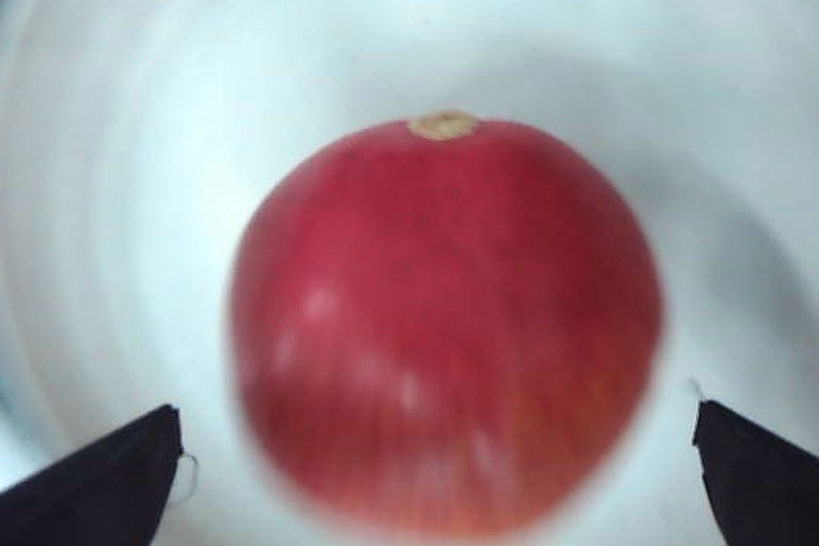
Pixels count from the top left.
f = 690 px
farther of the pomegranate at column 450, row 323 and the white plate at column 795, row 139: The white plate
the pomegranate at column 450, row 323_width: 0.070 m
distance from the pomegranate at column 450, row 323 to the white plate at column 795, row 139: 0.093 m
